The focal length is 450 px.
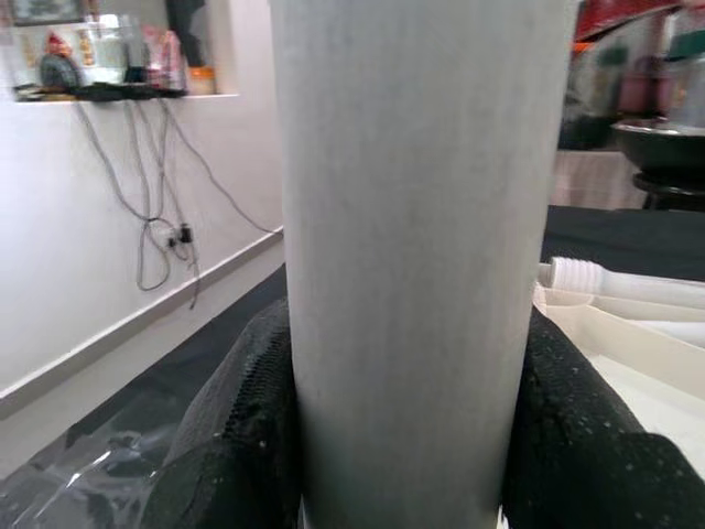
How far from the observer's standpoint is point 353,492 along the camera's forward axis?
0.217ft

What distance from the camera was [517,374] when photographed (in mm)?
64

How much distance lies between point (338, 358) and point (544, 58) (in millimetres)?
45

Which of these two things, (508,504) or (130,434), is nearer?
(508,504)

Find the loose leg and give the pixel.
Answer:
[579,274]

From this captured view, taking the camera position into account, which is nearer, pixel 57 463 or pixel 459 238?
pixel 459 238

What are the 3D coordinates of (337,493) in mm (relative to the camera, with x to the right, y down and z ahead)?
(-3, 35, 68)

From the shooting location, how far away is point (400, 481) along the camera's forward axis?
0.208 ft

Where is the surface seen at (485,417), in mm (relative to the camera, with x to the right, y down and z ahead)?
(18, 21, 62)

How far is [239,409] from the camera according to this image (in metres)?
0.062

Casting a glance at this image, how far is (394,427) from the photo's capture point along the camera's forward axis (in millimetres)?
60

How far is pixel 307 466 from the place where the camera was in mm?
71

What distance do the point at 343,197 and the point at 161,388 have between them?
10.50 inches

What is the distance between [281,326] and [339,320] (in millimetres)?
20

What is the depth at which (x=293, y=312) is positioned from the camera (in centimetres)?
6.4

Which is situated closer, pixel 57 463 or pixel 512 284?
pixel 512 284

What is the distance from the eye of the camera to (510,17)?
50 millimetres

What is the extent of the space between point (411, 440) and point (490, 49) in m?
0.050
